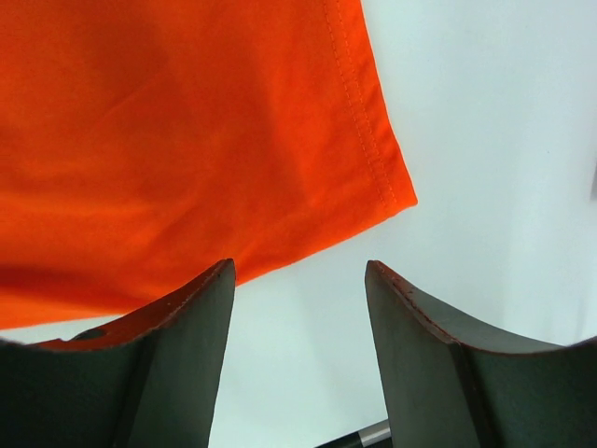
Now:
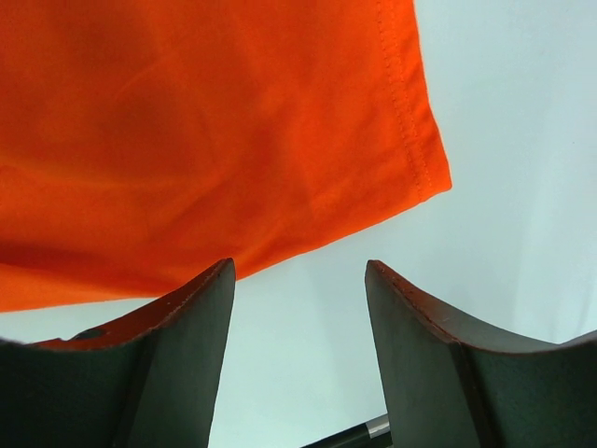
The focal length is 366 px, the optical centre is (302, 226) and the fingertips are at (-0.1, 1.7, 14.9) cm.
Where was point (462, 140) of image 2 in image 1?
[427, 156]
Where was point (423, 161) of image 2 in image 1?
[386, 178]
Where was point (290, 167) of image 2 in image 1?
[259, 189]
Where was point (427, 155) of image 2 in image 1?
[390, 173]
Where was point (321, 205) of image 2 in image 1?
[291, 223]
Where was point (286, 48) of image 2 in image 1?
[249, 77]
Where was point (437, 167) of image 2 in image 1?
[401, 184]
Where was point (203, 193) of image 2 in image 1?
[177, 217]
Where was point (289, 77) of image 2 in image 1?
[254, 104]
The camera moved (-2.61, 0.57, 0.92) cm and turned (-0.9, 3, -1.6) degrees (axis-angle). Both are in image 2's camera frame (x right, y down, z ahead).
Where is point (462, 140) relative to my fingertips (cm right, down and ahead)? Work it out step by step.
In image 1: (427, 156)
Lens distortion: small
With the camera's turn undone = (427, 156) rotated by (0.9, -3, 1.6) degrees = (408, 154)
Parallax in x = 408 - 462 = -54 px
Pixels from centre = 408 - 302 = 106 px
Depth = (focal length · move right - pixels from centre · move ahead) / parallax = (366 · (-2.61) - 106 · 0.92) / (-54) = (-955.26 - 97.52) / (-54) = -1052.78 / (-54) = 19.5 cm
Right of the camera = (x - centre x) · depth / focal length = (462 - 302) · 19.5 / 366 = 8.5 cm
Down from the camera = (y - centre y) · depth / focal length = (140 - 226) · 19.5 / 366 = -4.6 cm
Offset = (right, down, depth) - fingertips = (8.5, -4.6, 19.5) - (-0.1, 1.7, 14.9) = (8.6, -6.3, 4.6) cm
Between the fingers? no
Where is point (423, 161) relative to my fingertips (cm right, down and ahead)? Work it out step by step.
In image 1: (386, 178)
Lens distortion: small
With the camera's turn undone = (386, 178) rotated by (0.9, -3, 1.6) degrees = (368, 175)
Parallax in x = 368 - 423 = -55 px
Pixels from centre = 368 - 302 = 66 px
Depth = (focal length · move right - pixels from centre · move ahead) / parallax = (366 · (-2.61) - 66 · 0.92) / (-55) = (-955.26 - 60.72) / (-55) = -1015.98 / (-55) = 18.5 cm
Right of the camera = (x - centre x) · depth / focal length = (423 - 302) · 18.5 / 366 = 6.1 cm
Down from the camera = (y - centre y) · depth / focal length = (161 - 226) · 18.5 / 366 = -3.3 cm
Offset = (right, down, depth) - fingertips = (6.1, -3.3, 18.5) - (-0.1, 1.7, 14.9) = (6.2, -5.0, 3.6) cm
Between the fingers? no
